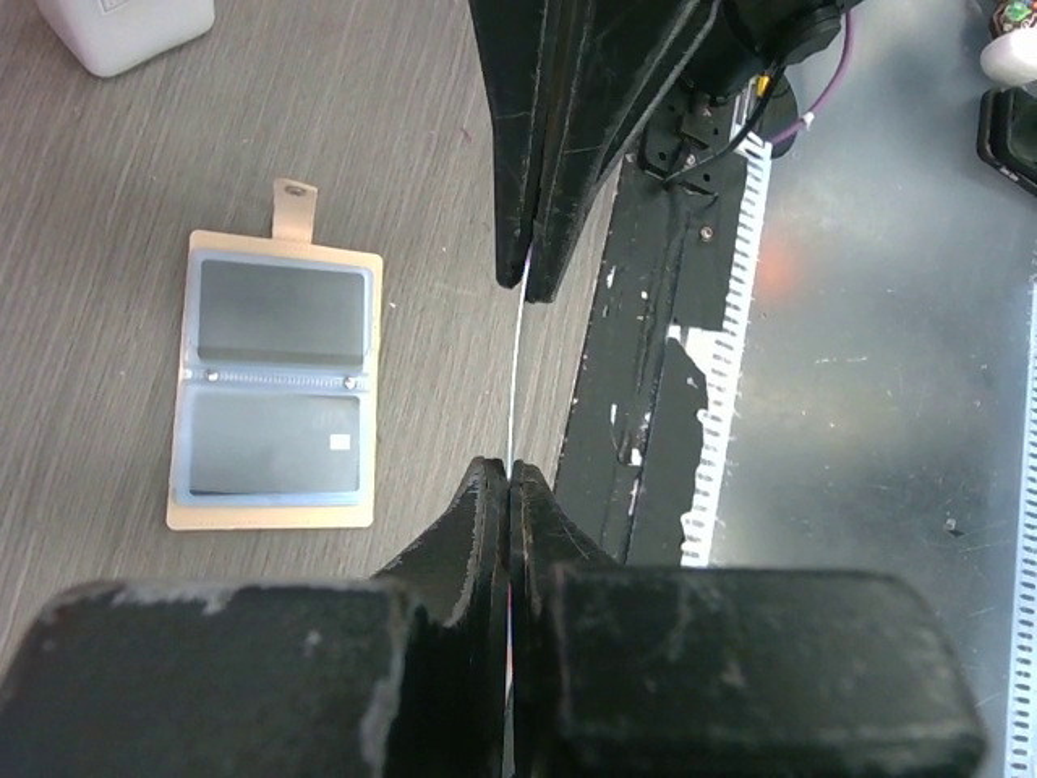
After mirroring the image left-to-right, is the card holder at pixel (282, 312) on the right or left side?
Right
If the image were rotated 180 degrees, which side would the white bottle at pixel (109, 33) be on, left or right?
Right
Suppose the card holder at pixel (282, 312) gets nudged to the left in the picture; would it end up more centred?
No
